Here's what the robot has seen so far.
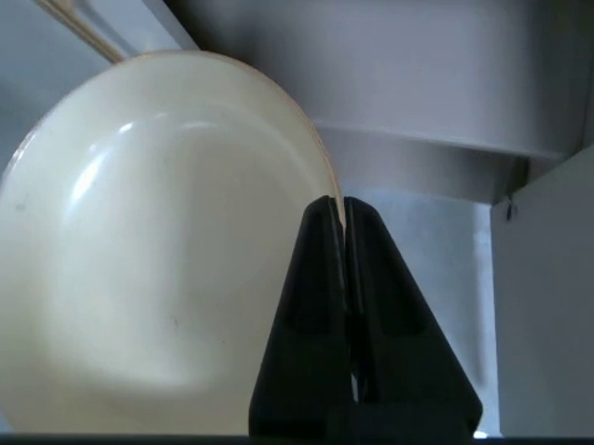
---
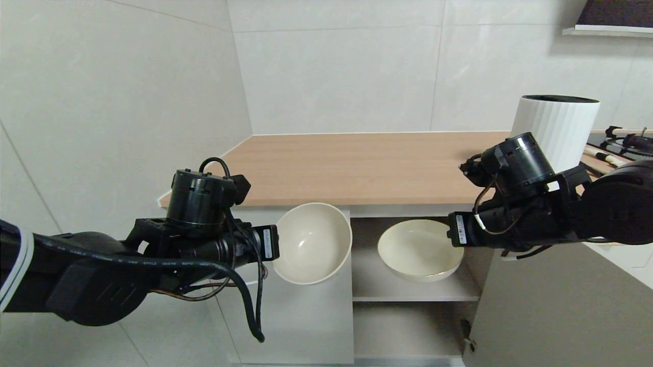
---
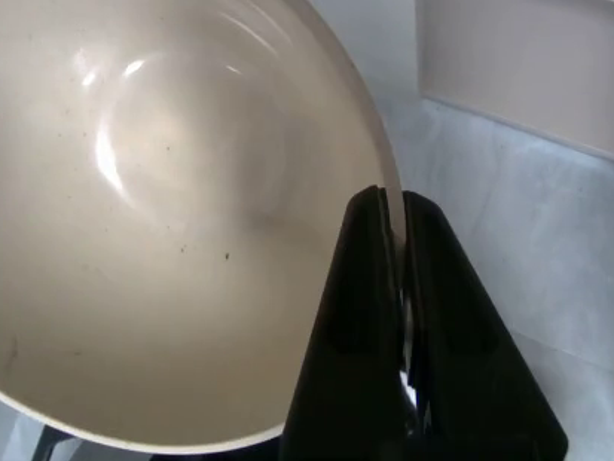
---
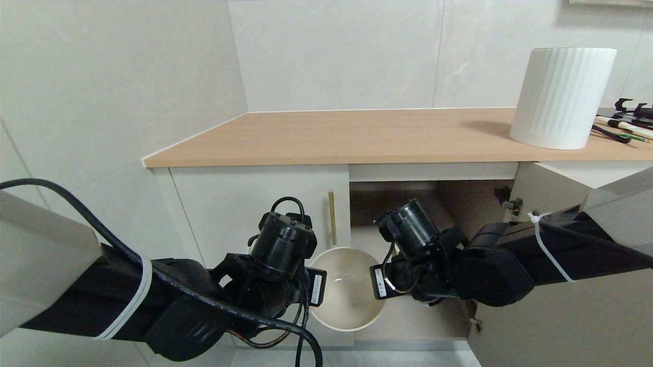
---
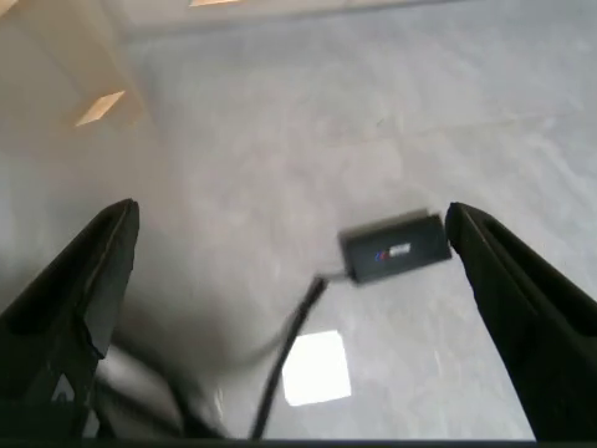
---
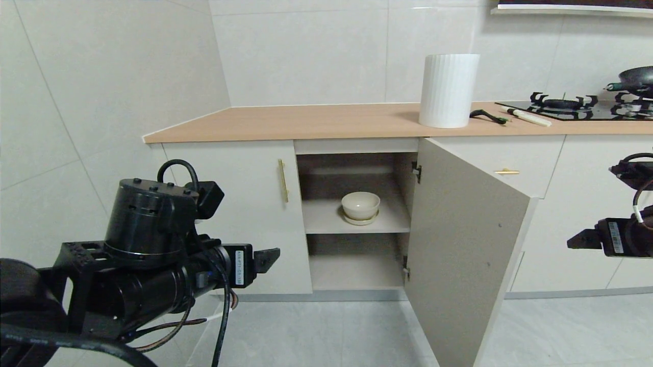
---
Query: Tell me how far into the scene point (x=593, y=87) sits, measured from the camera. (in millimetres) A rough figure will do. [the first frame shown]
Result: Somewhere near 422 millimetres.
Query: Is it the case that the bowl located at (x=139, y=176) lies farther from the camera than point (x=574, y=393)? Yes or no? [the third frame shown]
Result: No
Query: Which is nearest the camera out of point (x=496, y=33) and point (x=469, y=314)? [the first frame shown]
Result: That would be point (x=496, y=33).
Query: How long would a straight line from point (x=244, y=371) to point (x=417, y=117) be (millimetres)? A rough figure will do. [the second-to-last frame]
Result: Somewhere around 630 millimetres.
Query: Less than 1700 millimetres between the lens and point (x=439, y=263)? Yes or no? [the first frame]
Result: Yes
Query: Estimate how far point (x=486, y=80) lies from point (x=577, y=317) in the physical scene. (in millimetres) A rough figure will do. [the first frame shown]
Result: The distance is about 284 millimetres.
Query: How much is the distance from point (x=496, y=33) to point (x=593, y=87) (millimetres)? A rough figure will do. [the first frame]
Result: They're about 128 millimetres apart.
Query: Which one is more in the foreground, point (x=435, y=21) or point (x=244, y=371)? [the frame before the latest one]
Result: Looks like point (x=244, y=371).
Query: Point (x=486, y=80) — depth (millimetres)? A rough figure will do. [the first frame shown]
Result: Around 476 millimetres.
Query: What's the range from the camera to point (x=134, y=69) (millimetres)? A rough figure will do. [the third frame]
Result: Estimated at 184 millimetres.
